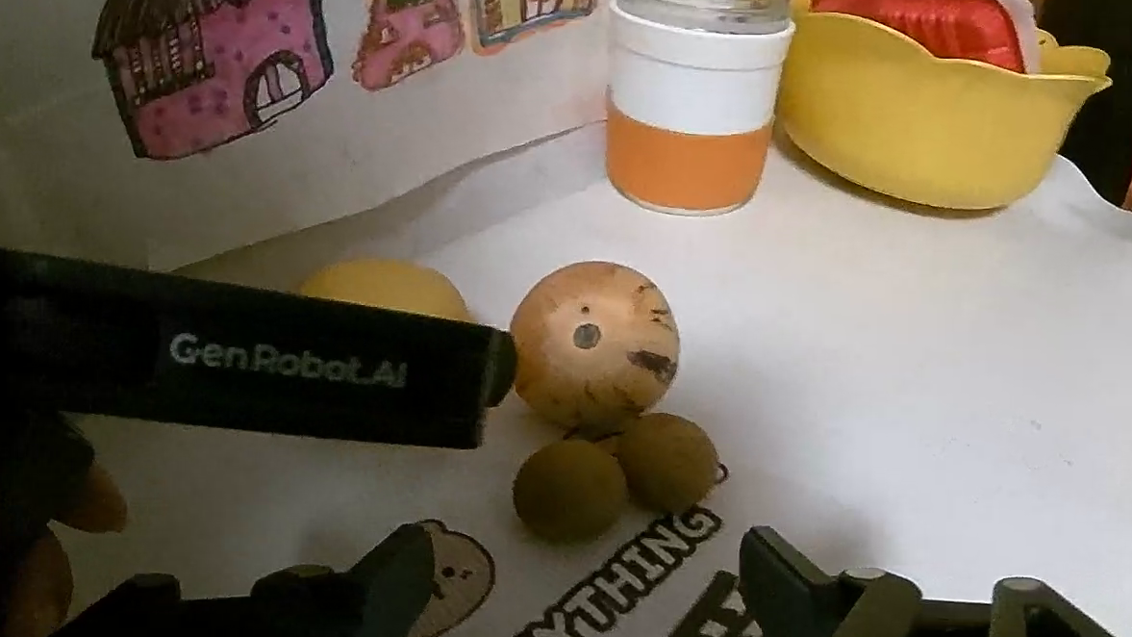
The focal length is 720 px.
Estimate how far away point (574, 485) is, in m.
0.19
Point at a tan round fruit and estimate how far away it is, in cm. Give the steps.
Position in the image: (595, 336)
Edges: (588, 262), (602, 433)
Apparent size = sqrt((602 - 588)^2 + (433 - 262)^2) = 172 px
Physical size: about 5.1 cm
Depth = focal length * physical size / apparent size = 720 * 5.1 / 172 = 21.3 cm
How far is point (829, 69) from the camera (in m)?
0.31
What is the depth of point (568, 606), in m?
0.18
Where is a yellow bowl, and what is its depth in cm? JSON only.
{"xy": [905, 123], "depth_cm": 30.3}
